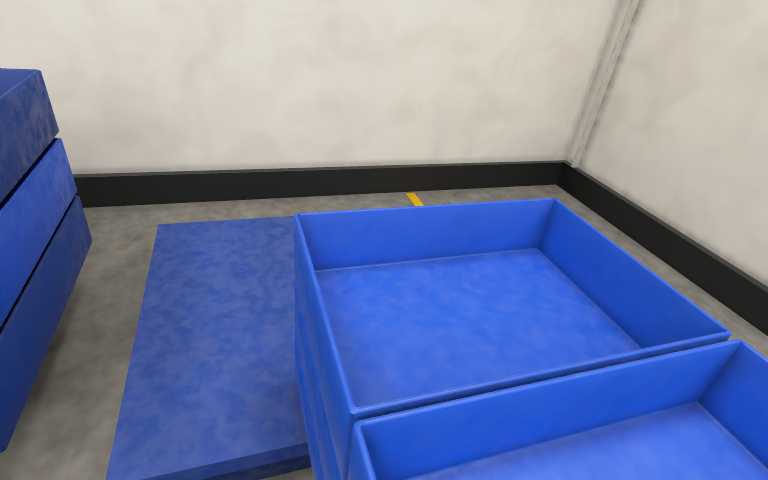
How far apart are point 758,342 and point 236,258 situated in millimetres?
2353

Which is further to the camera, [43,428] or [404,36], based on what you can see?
[404,36]

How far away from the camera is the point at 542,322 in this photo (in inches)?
40.90

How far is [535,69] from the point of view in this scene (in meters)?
2.780

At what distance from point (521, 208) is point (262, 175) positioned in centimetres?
174.0

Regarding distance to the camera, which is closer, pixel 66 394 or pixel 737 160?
pixel 66 394

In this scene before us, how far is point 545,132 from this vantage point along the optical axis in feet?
10.085

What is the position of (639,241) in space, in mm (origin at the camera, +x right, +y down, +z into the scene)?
(1546, 9, 2631)

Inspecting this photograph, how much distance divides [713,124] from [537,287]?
183.2 cm

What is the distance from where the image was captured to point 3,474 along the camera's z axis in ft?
3.869

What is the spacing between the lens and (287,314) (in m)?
1.555

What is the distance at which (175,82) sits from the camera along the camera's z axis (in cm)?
220.2

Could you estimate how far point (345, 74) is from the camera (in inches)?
95.92

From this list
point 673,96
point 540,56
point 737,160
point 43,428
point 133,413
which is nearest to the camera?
point 133,413

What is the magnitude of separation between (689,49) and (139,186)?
3049mm

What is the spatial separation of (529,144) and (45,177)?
9.055ft

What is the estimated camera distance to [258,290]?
64.86 inches

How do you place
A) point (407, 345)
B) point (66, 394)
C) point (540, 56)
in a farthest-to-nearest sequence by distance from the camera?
point (540, 56), point (66, 394), point (407, 345)

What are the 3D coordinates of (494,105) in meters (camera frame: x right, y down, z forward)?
(0.720, -0.876, 2.832)

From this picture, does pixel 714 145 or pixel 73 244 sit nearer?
pixel 73 244

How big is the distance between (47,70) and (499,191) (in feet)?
8.652

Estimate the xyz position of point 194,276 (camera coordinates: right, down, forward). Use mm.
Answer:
(-731, 141, 1677)

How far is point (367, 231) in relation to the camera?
1096mm
